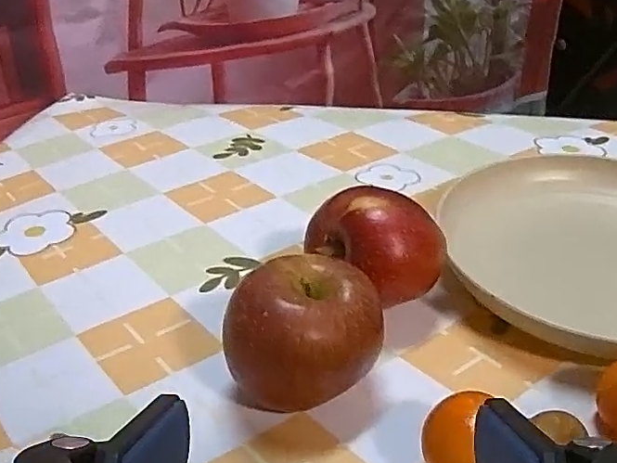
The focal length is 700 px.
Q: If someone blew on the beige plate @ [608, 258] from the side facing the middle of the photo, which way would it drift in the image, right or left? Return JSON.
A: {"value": "right"}
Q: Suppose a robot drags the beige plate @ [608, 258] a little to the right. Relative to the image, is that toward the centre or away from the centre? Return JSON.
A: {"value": "away from the centre"}
